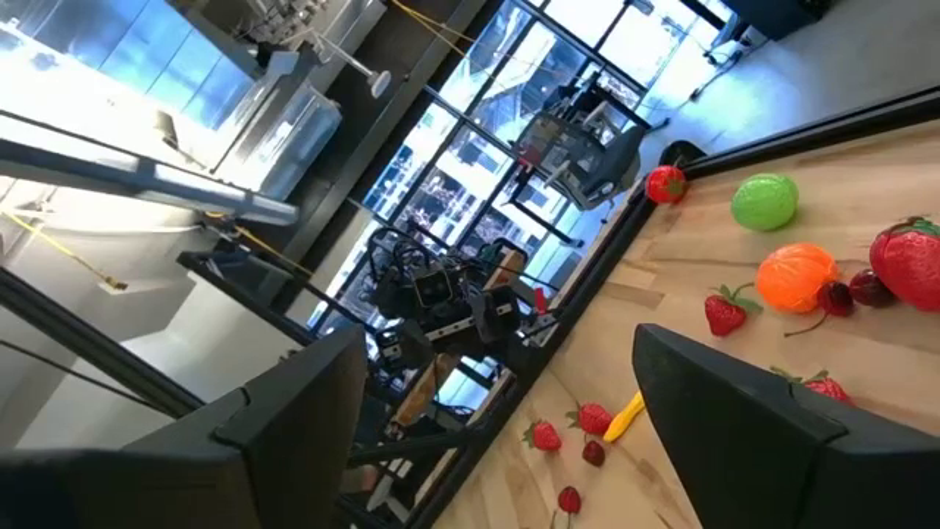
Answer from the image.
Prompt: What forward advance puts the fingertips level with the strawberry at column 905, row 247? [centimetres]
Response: About 15.4 centimetres.

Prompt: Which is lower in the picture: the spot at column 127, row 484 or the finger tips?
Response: The spot at column 127, row 484 is lower in the picture.

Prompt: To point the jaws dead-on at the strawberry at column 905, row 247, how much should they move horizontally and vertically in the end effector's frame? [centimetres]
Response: Move 23.2 centimetres right and 2.9 centimetres down.

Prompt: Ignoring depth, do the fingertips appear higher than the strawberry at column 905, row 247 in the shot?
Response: No.

